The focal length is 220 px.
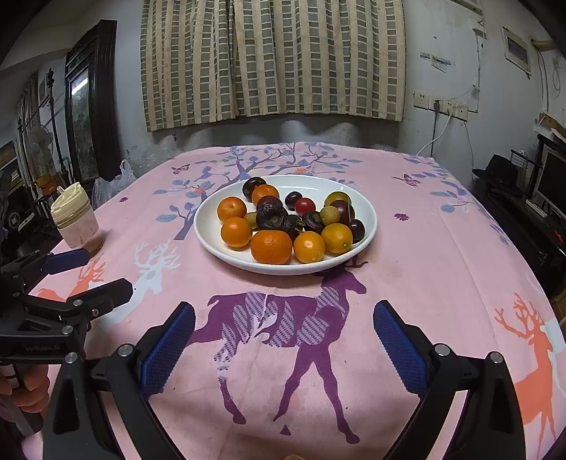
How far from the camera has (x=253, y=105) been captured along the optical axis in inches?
35.02

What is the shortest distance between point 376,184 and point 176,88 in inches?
45.69

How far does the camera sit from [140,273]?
0.830ft

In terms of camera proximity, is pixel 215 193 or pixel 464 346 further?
pixel 215 193

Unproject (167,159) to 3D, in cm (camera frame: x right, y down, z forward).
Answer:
(-72.3, -44.8, 122.0)

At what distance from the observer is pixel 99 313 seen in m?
0.096

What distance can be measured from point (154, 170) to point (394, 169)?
0.693 meters

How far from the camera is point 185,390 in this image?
0.136 metres

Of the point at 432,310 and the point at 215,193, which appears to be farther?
the point at 215,193

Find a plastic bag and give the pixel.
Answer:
[113, 186]

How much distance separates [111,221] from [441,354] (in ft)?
1.739

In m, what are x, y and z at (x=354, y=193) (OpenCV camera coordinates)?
(0.117, -0.061, 0.350)

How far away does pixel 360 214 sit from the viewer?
31.9cm

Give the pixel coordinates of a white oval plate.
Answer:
(211,240)

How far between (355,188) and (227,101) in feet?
2.530

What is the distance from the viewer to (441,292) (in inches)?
7.78

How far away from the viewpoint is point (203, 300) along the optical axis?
21.9 centimetres

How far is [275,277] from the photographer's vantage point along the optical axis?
9.53 inches

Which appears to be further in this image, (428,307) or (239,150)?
(239,150)
